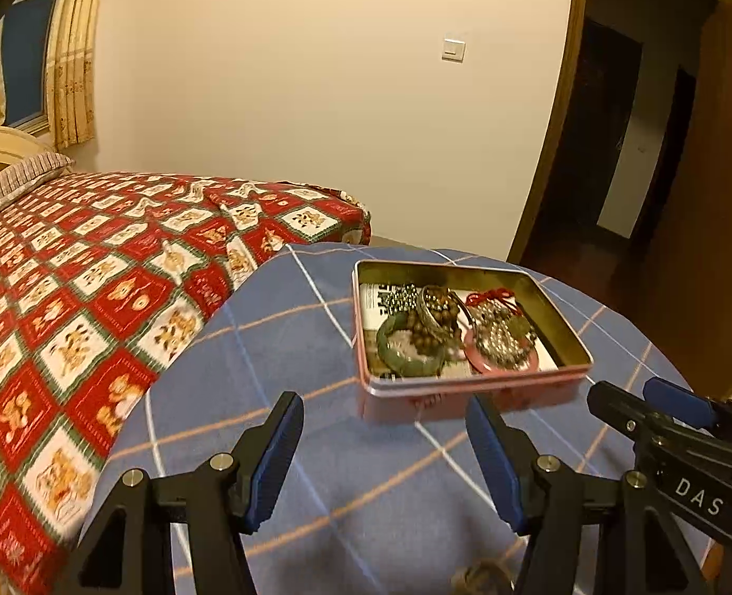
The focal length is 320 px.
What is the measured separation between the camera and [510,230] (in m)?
1.352

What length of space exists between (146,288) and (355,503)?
1.024 ft

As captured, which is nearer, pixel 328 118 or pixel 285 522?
pixel 285 522

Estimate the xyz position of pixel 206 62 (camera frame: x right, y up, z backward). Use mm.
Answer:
(-896, 1299, -1275)

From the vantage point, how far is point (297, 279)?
0.338m

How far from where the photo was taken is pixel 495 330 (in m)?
0.295

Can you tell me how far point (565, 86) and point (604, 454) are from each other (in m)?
1.360

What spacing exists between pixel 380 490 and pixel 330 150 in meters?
1.476

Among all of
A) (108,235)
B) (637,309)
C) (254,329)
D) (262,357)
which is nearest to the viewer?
(262,357)

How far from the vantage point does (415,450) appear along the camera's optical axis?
0.206 m

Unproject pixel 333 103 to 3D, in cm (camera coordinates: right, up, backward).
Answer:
(-15.8, 87.9, -127.3)

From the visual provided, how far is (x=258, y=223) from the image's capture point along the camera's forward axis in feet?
1.489

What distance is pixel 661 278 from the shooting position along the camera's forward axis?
1129mm

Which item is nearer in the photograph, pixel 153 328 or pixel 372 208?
pixel 153 328

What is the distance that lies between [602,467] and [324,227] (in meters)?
0.468

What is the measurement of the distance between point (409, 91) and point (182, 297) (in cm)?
126.9

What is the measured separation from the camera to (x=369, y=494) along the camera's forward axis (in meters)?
0.178

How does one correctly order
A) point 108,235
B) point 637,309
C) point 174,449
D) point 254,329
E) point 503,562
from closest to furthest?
point 503,562, point 174,449, point 254,329, point 108,235, point 637,309

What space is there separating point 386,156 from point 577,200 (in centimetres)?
218.3

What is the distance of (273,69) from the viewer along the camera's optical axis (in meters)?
1.240

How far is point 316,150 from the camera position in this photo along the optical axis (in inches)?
56.05

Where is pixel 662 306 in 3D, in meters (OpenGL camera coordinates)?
(1.431, -0.020, -1.081)

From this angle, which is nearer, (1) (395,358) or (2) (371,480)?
(2) (371,480)
